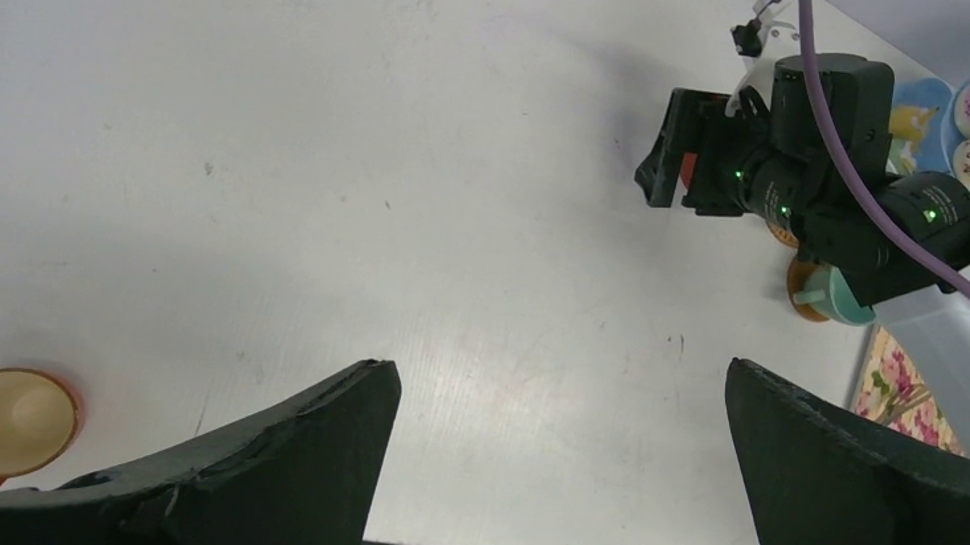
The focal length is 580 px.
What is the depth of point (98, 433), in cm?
40.1
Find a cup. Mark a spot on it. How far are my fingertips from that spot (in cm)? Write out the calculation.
Where the fingertips would meet: at (556, 372), depth: about 14.9 cm
Cup: at (35, 400), depth: about 34.8 cm
Ahead = object depth - fingertip depth = 34.8 - 14.9 = 19.9 cm
Right of the fingertips: about -32.2 cm
Down from the fingertips: about 4.2 cm
Straight-line distance = sqrt(ahead^2 + right^2 + down^2) = sqrt(19.9^2 + (-32.2)^2 + 4.2^2) = 38.1 cm
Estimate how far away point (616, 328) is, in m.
0.570
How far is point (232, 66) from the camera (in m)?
0.445
